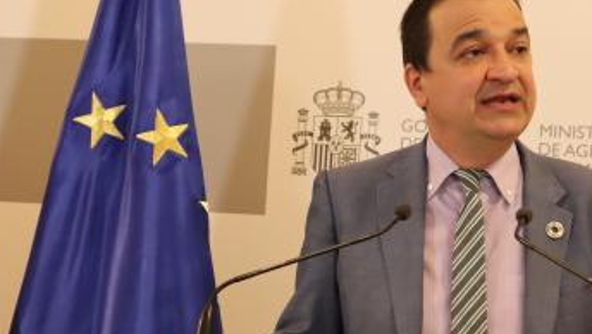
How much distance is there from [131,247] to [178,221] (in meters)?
0.13

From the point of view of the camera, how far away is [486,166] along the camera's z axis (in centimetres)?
296

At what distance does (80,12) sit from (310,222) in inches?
55.8

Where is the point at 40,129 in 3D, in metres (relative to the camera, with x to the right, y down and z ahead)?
(-0.80, -0.12, 4.01)

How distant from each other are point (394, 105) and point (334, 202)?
2.79 ft

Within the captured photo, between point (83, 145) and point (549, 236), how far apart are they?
1266 millimetres

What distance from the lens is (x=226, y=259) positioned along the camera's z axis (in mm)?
3800

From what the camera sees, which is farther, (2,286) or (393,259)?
(2,286)

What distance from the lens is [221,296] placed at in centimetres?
377

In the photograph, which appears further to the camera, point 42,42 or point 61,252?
point 42,42

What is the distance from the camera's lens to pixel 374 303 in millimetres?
2751

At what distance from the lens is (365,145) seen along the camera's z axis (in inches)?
147

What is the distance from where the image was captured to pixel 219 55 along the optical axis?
153 inches

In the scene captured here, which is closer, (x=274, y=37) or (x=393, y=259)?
(x=393, y=259)

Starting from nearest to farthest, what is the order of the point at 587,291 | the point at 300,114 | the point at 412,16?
the point at 587,291 → the point at 412,16 → the point at 300,114

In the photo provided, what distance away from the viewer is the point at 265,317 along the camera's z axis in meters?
3.74

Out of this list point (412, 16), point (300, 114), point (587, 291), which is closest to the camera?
point (587, 291)

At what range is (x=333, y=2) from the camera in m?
3.81

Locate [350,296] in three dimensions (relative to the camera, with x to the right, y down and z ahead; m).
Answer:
(0.12, 0.29, 2.81)

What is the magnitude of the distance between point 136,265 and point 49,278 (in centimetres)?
23

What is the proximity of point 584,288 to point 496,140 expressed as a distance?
1.39ft

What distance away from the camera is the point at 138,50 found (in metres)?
3.38

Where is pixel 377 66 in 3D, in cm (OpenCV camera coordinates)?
(24, -30, 375)
